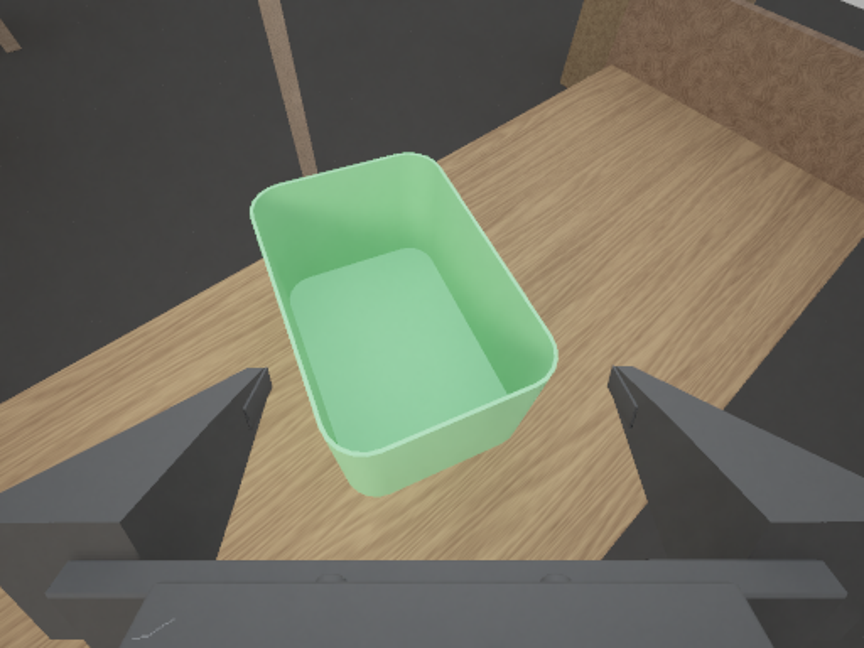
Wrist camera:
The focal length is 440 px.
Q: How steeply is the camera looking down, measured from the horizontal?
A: 59°.
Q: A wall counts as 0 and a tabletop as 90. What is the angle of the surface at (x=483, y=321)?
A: 0°.
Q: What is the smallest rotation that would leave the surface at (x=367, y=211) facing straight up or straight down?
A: 90°.
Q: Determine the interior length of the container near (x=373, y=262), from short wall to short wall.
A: 282 mm.
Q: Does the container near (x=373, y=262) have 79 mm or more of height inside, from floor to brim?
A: Yes.
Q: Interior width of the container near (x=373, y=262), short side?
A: 189 mm.
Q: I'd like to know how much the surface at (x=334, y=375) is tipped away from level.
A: 0°.
